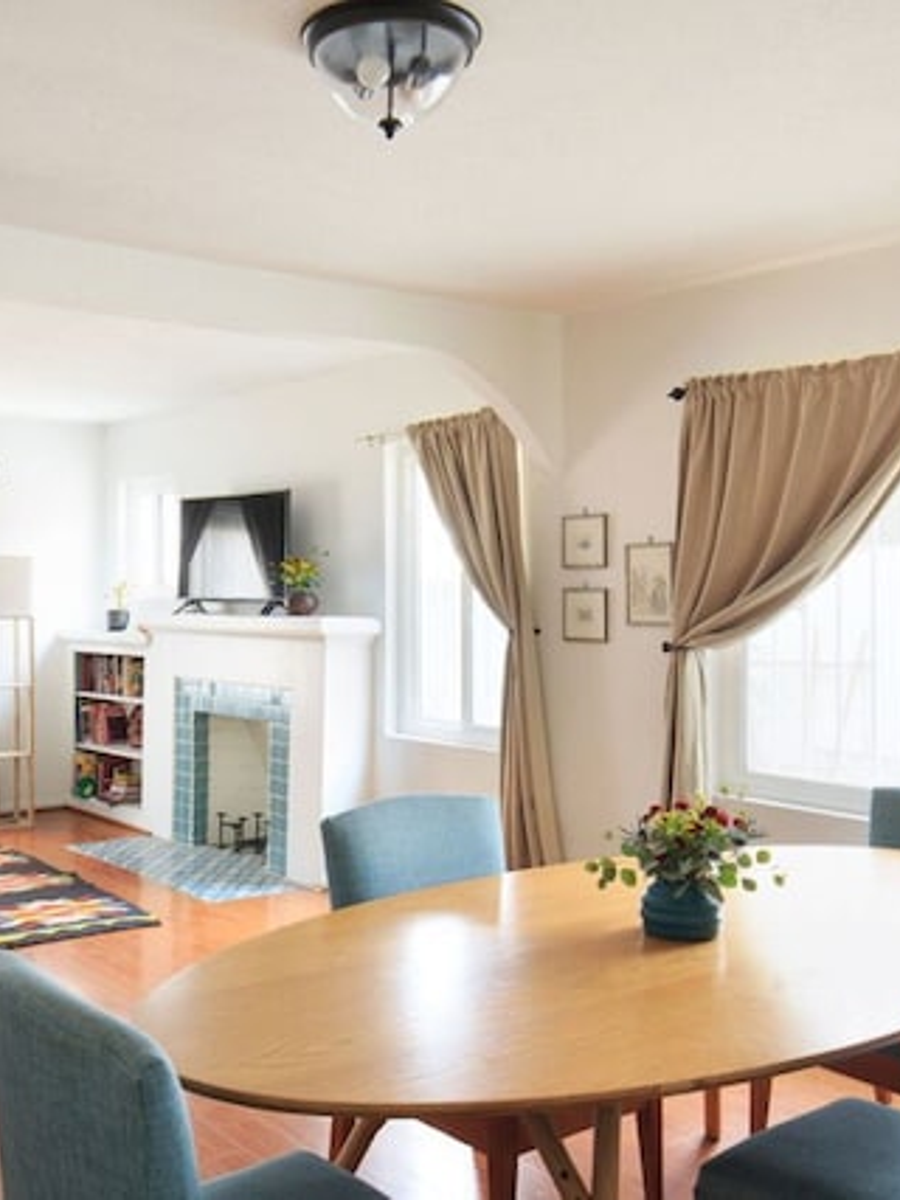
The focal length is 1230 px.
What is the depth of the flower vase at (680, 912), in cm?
226.6
